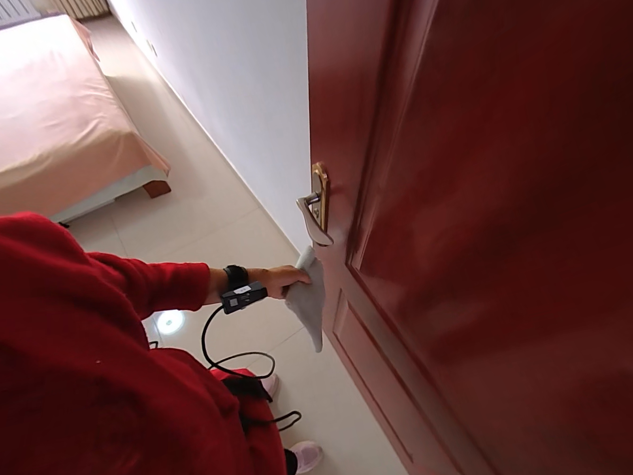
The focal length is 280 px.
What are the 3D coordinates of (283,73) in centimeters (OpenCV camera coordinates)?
(-16.9, -84.2, 145.0)

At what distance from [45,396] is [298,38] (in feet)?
4.658

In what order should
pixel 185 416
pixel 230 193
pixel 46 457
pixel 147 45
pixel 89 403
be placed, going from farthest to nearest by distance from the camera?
1. pixel 147 45
2. pixel 230 193
3. pixel 185 416
4. pixel 89 403
5. pixel 46 457

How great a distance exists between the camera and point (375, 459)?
1139 millimetres

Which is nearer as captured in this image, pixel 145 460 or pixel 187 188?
pixel 145 460

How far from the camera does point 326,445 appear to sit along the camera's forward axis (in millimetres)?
1191

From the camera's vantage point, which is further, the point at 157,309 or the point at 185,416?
the point at 157,309

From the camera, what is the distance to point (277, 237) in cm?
163.9

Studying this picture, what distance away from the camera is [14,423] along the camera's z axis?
147 millimetres

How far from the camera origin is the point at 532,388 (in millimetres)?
706

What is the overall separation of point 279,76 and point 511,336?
1.528 metres

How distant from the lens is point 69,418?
16.9cm

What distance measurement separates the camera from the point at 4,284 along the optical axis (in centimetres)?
16.5

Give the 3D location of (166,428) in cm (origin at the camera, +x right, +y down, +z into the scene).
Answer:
(-11.5, 14.7, 21.5)

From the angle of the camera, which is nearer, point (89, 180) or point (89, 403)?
point (89, 403)

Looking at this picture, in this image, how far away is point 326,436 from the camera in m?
1.215

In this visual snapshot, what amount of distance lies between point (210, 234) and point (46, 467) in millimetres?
1500

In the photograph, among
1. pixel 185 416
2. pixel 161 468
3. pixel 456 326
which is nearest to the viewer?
pixel 161 468

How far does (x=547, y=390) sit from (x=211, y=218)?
1.646m

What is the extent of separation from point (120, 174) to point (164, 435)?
168.3cm

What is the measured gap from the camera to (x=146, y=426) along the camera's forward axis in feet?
0.667

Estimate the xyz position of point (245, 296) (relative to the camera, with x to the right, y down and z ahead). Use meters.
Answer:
(-0.113, 0.095, 0.449)

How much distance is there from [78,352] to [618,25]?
2.378ft
